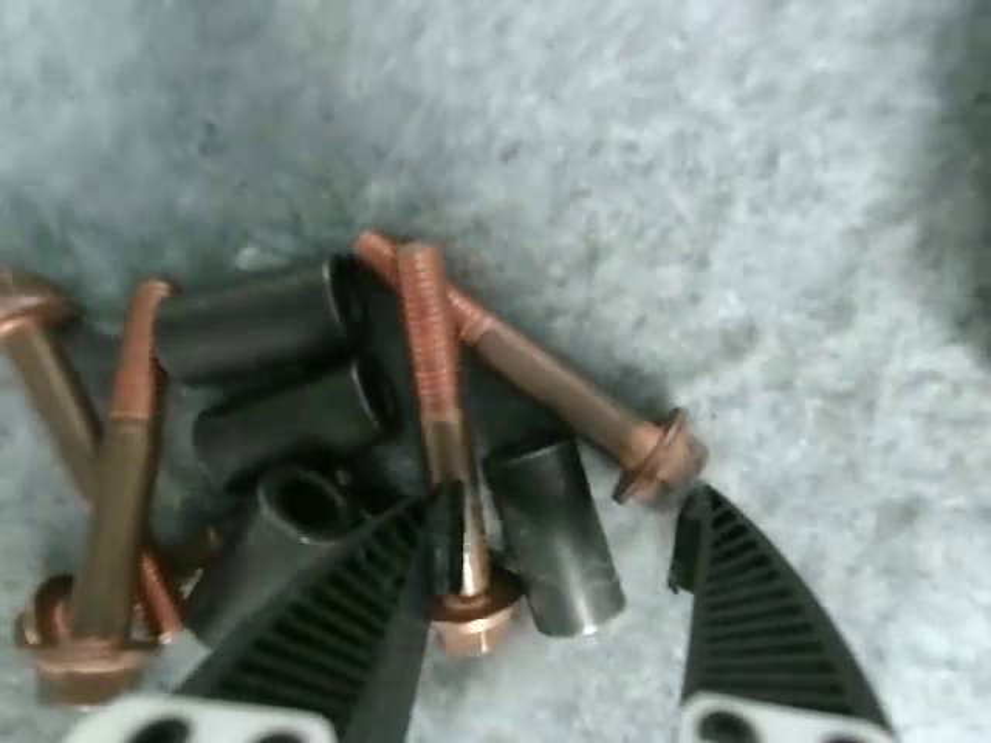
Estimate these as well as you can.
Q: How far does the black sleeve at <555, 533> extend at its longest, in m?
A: 0.036
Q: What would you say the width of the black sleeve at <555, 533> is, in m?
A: 0.019
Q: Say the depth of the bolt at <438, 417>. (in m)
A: 0.126
